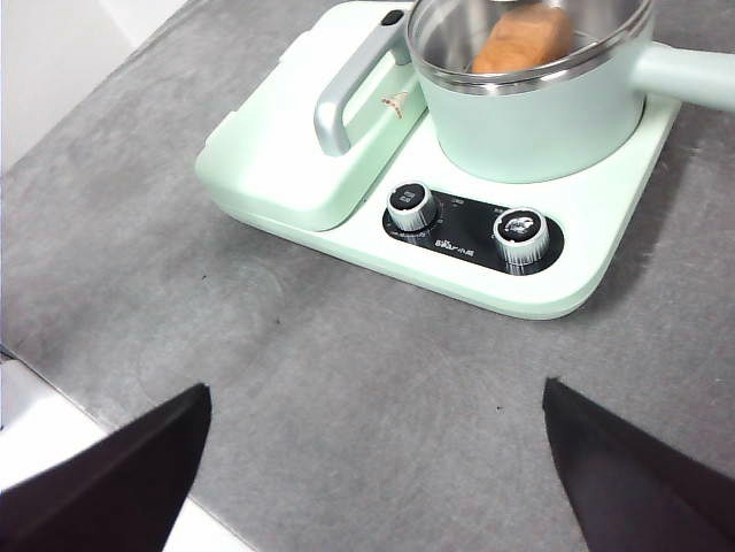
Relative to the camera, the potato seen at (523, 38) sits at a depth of 33.0 cm.
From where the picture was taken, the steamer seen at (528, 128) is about 33.2 cm away.
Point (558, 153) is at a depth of 34.8 cm.
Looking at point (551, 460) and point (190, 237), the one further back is point (190, 237).
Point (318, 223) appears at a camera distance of 40.3 cm.
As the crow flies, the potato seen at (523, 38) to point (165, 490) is 32.7 cm.
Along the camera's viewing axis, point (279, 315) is 44.7 cm out.
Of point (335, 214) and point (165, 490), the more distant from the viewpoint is point (335, 214).
